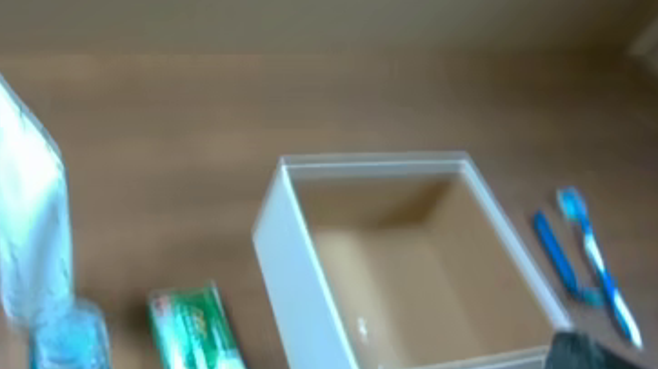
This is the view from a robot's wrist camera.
the spot at (484,235) camera distance - 54.2 cm
the spot at (551,259) distance to camera - 66.0 cm
the spot at (553,97) camera depth - 88.2 cm
the spot at (409,64) minus the spot at (26,280) depth - 46.1 cm
depth order the spot at (435,108) vs the spot at (437,297) - farther - the spot at (435,108)
